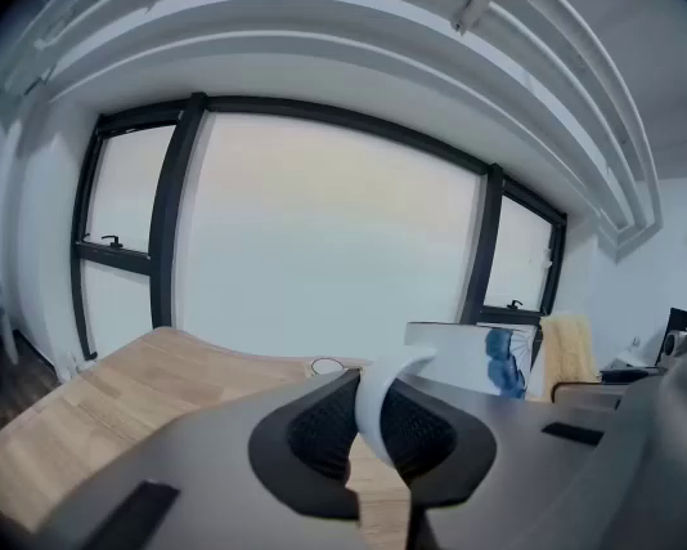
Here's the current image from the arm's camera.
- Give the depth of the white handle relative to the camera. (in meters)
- about 0.09 meters
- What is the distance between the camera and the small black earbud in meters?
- The camera can't see the small black earbud from here.
